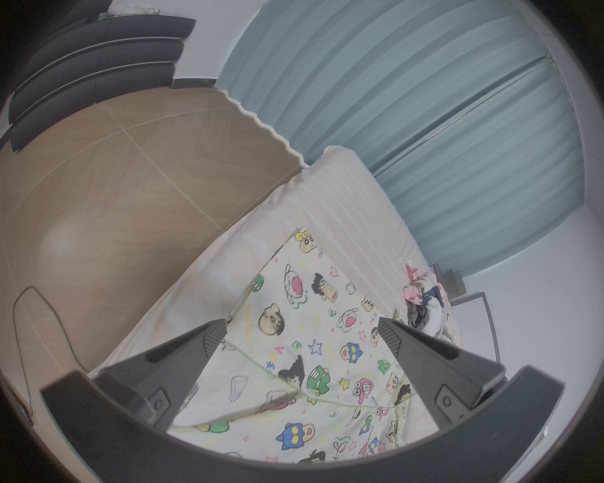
The image puts point <359, 331> at a depth of twelve inches.
Point <209, 217> has a depth from the camera of twenty-five inches.
The depth offset of point <364, 251> relative to point <220, 274> is ten inches.
Point <214, 259> sits nine inches from the camera.
Point <312, 331> lies at roughly nine inches from the camera.
The actual distance between point <425, 240> and point <364, 251> is close to fifty-six inches.
